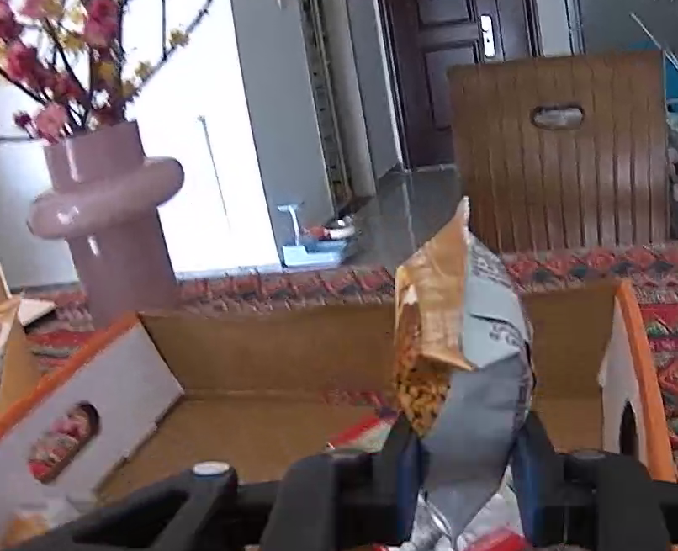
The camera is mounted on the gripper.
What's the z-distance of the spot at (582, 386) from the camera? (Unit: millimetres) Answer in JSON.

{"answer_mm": 343}

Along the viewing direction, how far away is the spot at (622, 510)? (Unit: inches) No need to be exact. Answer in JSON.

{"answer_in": 3}

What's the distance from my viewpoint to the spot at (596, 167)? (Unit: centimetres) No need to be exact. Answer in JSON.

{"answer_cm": 103}

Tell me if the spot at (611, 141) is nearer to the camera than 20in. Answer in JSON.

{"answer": false}

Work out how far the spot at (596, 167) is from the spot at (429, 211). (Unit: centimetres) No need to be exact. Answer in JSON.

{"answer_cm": 260}

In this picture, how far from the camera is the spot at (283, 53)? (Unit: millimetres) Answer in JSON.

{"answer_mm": 3155}

